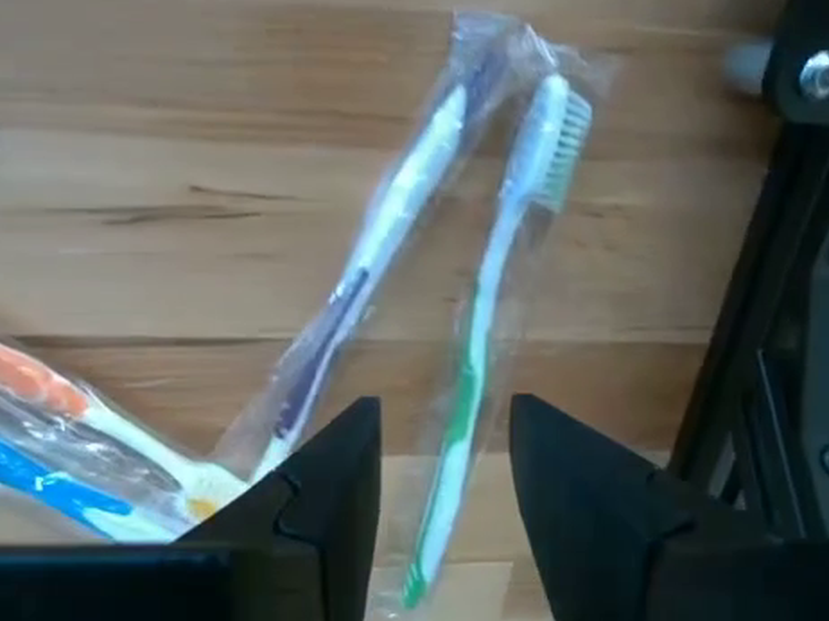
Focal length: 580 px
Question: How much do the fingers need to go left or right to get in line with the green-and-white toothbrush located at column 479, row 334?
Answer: right 0.013 metres

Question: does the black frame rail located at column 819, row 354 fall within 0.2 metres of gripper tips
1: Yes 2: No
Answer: 1

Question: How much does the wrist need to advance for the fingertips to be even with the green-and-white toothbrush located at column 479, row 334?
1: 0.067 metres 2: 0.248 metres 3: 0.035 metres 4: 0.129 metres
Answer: 1

